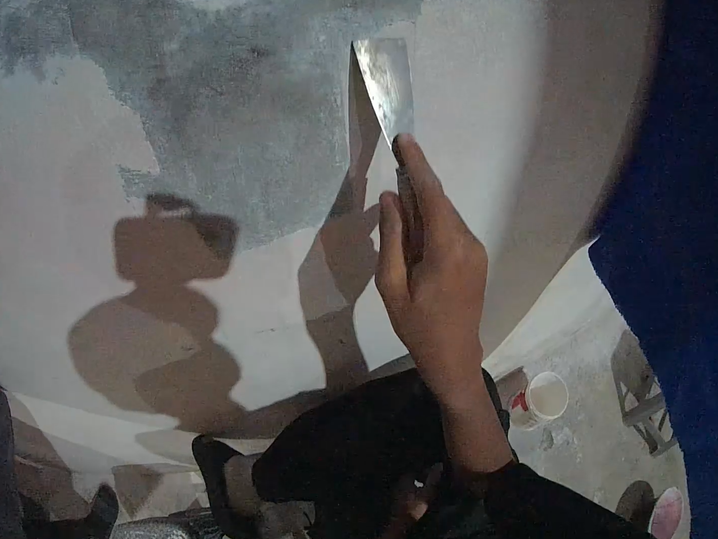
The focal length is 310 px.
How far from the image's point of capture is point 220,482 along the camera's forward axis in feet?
1.397

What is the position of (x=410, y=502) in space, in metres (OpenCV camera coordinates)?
(0.085, 0.365, 0.383)

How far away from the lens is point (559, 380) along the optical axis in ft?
2.951

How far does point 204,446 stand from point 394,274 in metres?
0.587

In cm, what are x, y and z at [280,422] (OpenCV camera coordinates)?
(-14.9, 29.5, 53.6)

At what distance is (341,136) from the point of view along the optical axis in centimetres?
21.1

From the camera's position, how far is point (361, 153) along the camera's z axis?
0.747 feet

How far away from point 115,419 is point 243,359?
0.339 metres

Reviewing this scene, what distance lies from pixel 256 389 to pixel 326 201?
346 millimetres

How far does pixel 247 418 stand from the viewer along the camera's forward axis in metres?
0.514

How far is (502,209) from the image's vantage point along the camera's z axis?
0.345 metres

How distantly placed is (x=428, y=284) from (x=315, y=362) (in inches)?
12.27

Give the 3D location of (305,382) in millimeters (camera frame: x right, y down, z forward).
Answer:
(-85, 184, 478)

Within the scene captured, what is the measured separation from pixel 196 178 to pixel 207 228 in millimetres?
46

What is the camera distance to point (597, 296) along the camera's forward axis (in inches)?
42.07

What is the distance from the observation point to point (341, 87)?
183 mm

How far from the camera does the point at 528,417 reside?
2.994 feet

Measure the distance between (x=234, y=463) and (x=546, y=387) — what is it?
3.384 feet
